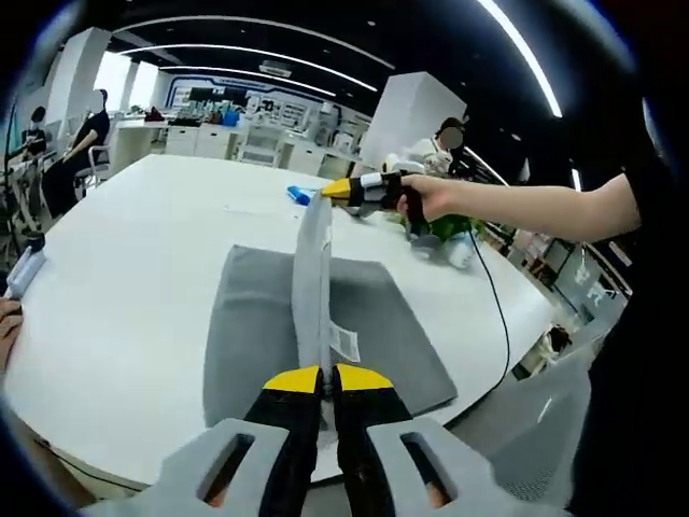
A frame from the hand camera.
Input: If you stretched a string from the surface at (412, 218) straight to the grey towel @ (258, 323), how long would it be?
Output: 290mm.
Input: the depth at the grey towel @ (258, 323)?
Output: 292mm.
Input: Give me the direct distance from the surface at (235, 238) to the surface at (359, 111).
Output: 5900mm.
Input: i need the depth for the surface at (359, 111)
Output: 4888mm.
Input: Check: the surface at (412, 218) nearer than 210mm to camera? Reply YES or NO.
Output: NO.
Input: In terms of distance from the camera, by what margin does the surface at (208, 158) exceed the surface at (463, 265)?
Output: 133mm.
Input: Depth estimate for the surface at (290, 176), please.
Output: 1017mm.
